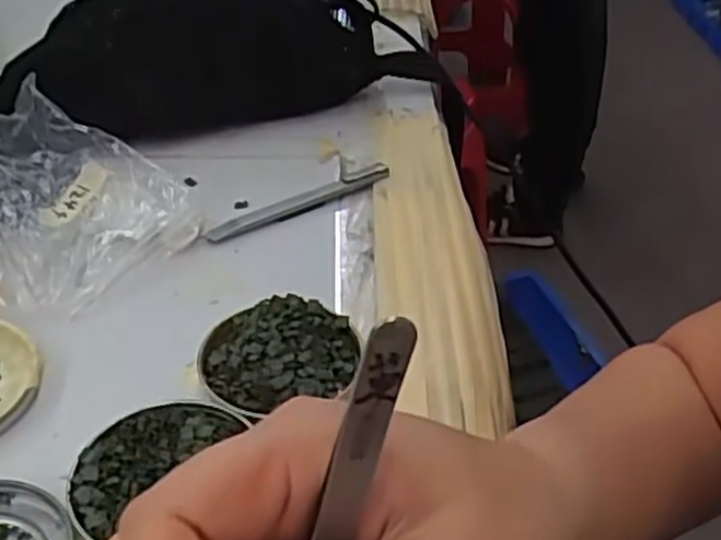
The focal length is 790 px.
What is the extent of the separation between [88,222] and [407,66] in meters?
0.28

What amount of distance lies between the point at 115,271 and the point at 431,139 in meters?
0.25

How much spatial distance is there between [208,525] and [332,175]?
0.40 m

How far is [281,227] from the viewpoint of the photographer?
1.605ft

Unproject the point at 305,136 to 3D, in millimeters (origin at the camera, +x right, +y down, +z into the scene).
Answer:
(-39, -97, 579)

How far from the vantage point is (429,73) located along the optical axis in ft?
2.06

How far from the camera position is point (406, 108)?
0.61 m

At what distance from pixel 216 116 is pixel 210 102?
1.2 cm

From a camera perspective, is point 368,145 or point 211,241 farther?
point 368,145

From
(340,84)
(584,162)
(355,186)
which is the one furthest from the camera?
(584,162)

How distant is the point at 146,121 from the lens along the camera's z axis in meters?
0.57

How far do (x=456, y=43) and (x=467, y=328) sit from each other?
79.51 inches

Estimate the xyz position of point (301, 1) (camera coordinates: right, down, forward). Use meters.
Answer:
(-0.041, -0.188, 0.563)

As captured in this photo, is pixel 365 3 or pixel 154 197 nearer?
pixel 154 197

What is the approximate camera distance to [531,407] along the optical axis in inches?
43.88

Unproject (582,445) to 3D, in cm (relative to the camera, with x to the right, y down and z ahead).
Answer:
(7.4, 5.8, 25.5)

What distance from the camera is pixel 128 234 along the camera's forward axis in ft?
1.48

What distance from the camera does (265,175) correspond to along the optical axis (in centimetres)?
53.4

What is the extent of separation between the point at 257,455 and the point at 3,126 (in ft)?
1.28

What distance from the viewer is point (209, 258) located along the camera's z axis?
1.524 feet

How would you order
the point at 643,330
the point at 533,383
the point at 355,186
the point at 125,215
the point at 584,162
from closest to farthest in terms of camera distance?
1. the point at 125,215
2. the point at 355,186
3. the point at 533,383
4. the point at 584,162
5. the point at 643,330

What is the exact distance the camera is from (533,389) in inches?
44.60

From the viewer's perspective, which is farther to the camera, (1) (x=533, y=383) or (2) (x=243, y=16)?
(1) (x=533, y=383)
